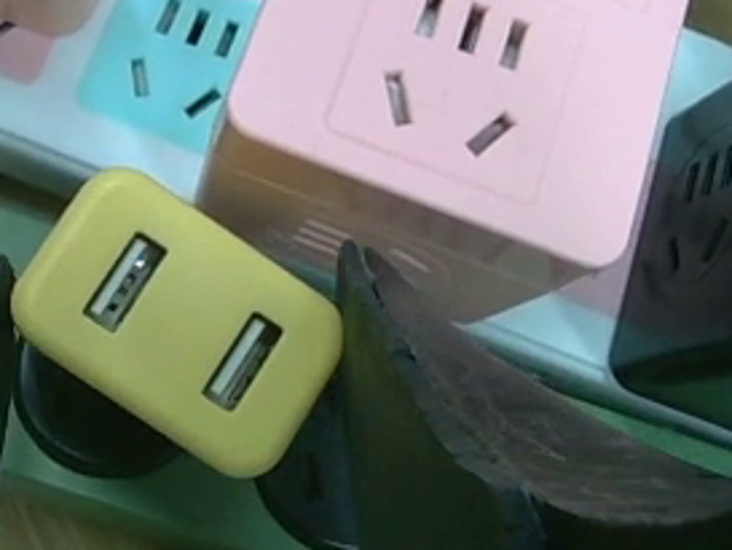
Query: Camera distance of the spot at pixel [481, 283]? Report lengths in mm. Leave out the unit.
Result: 176
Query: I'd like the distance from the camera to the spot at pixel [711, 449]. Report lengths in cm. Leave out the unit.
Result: 22.1
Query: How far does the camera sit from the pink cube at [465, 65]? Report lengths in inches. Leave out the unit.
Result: 6.0
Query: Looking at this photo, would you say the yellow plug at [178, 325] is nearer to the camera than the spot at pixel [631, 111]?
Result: Yes.
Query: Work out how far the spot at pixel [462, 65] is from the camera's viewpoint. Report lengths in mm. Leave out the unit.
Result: 152
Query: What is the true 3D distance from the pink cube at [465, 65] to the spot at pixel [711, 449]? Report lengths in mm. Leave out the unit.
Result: 106
